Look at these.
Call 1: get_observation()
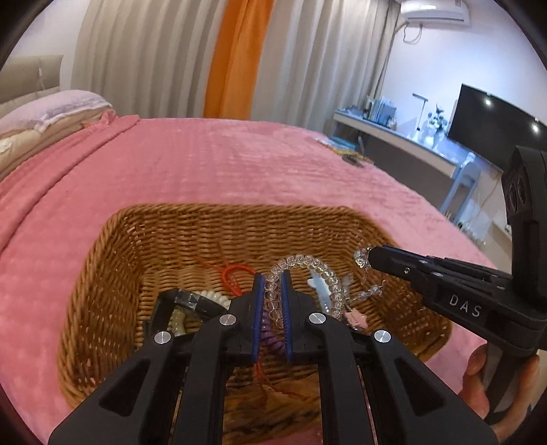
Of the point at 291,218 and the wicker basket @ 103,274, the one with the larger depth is the point at 291,218.
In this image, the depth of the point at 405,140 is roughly 3.7 ft.
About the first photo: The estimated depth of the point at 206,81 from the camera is 4.5 ft.
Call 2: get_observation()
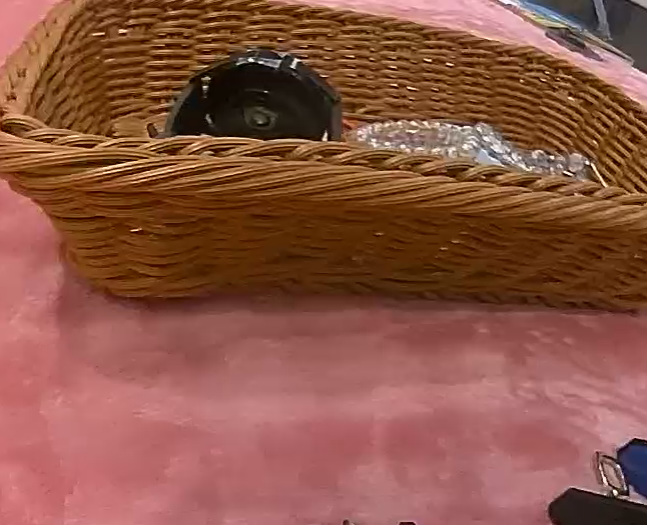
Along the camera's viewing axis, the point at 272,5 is 0.9 ft out.
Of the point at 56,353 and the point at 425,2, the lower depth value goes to the point at 56,353.
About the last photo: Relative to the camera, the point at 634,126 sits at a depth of 0.9 ft.
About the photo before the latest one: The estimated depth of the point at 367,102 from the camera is 5.9 ft.
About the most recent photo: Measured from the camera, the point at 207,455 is 0.5 ft away.
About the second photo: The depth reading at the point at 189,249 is 0.5 ft.
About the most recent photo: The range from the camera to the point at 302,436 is 0.5 ft.
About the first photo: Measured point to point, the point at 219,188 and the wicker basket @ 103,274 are 0.9 ft apart.
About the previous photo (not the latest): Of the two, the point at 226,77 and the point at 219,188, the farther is the point at 226,77.
